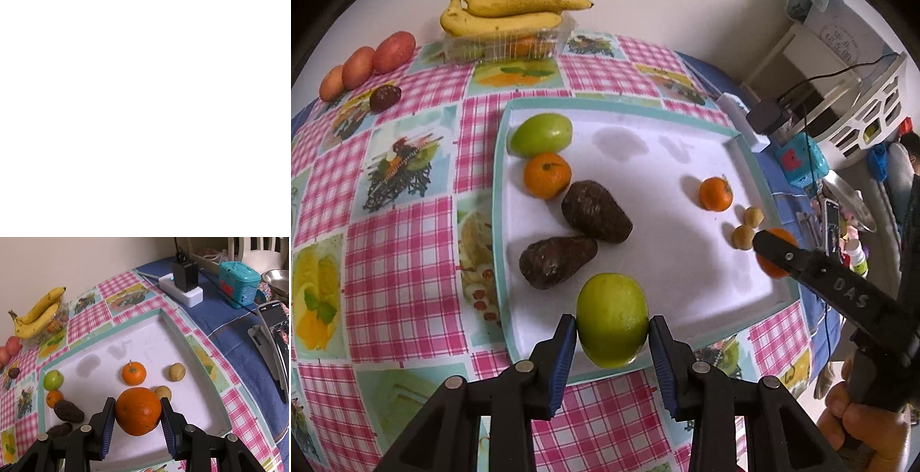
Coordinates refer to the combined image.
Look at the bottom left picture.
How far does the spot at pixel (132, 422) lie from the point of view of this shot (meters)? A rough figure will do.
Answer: 0.09 m.
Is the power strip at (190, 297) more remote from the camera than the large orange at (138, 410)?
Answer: Yes.
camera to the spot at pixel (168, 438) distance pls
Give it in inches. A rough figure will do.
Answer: 3 in.
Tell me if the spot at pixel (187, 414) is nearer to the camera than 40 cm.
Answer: Yes.
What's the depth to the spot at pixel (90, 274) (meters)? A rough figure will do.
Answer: 0.42 m.
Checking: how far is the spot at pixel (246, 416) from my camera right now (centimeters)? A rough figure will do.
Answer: 15 cm.
